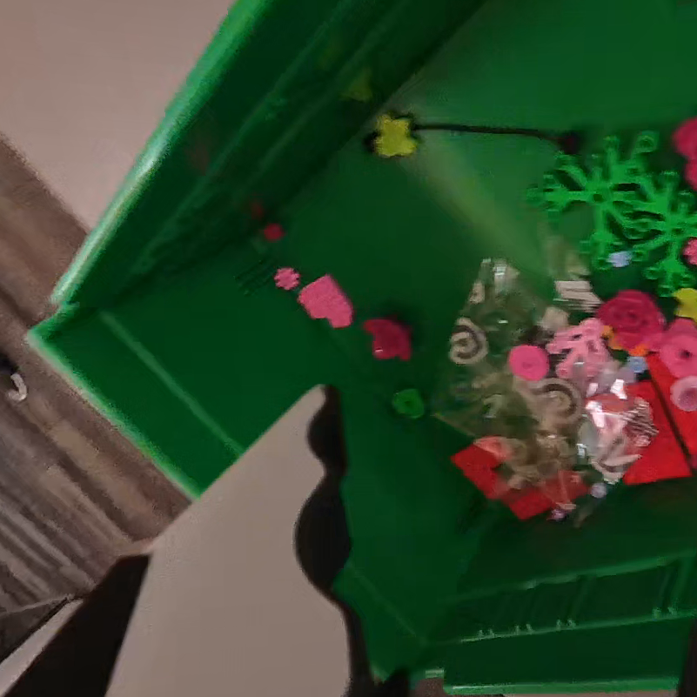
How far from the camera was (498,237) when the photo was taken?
267 millimetres

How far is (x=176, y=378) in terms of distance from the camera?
311 mm

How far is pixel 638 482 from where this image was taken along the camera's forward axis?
0.916 feet

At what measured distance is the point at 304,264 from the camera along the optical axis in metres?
0.339

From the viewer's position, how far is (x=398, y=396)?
0.341m

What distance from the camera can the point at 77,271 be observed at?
25.0 centimetres

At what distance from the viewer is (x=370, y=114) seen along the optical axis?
10.67 inches
